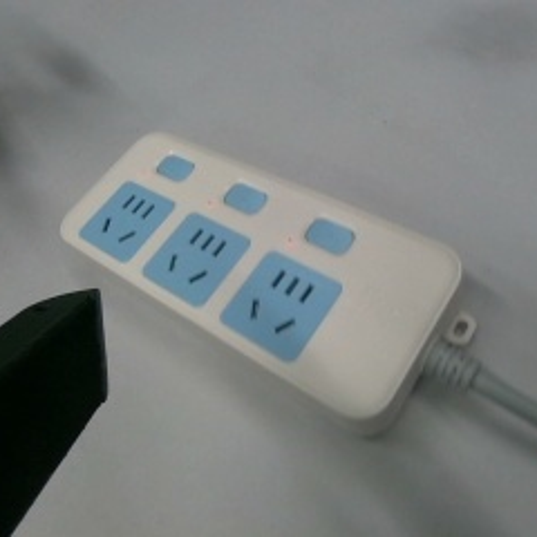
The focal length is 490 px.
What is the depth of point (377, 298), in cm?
16.8
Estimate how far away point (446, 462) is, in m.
0.16
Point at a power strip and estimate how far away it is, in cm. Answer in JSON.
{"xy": [316, 285], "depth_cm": 17.5}
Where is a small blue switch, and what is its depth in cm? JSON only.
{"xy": [175, 168], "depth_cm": 22.1}
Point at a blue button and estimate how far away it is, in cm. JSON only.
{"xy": [330, 236], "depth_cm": 18.5}
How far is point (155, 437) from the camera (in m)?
0.19
